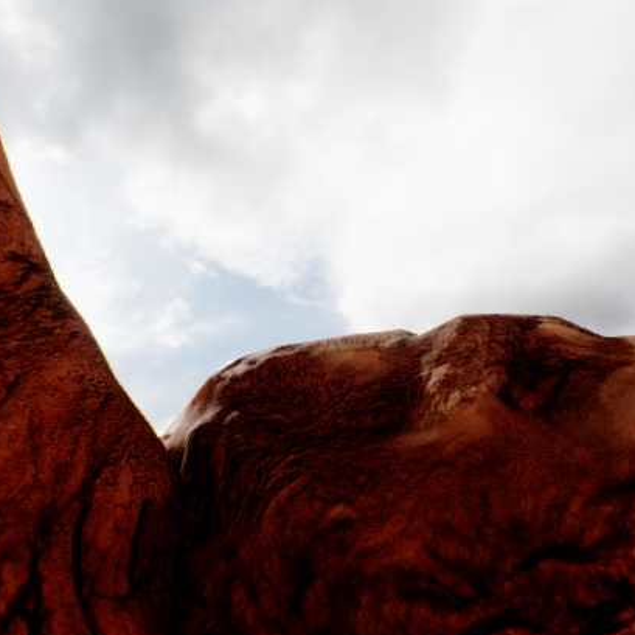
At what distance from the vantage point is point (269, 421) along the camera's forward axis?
1229 cm

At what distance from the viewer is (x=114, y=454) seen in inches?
377

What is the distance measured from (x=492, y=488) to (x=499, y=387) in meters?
2.27

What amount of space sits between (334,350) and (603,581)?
8085 mm

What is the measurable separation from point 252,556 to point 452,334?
6611mm

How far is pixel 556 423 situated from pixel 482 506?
2387mm

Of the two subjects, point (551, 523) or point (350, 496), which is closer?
point (551, 523)

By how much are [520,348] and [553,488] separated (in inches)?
145

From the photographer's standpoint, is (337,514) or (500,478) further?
(337,514)

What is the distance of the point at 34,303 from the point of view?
9.31 meters

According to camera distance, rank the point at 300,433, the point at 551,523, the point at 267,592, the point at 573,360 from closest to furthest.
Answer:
1. the point at 551,523
2. the point at 267,592
3. the point at 573,360
4. the point at 300,433

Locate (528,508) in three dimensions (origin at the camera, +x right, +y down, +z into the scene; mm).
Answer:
(3313, 3031, 7633)

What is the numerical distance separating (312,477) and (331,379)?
10.7ft

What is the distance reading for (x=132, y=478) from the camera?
9.83 metres

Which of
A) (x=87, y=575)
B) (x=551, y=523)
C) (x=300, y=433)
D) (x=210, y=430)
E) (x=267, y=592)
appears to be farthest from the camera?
(x=210, y=430)

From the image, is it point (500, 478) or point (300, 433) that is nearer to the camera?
point (500, 478)

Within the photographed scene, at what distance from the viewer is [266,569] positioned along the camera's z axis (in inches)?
362

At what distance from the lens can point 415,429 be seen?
10406 millimetres

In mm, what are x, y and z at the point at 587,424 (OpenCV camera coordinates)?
(4963, 2017, 9107)

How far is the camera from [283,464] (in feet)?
35.0

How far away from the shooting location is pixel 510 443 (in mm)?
8857

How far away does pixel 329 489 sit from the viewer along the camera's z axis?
31.6 ft

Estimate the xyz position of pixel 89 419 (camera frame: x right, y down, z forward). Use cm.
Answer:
(-444, 203, 941)
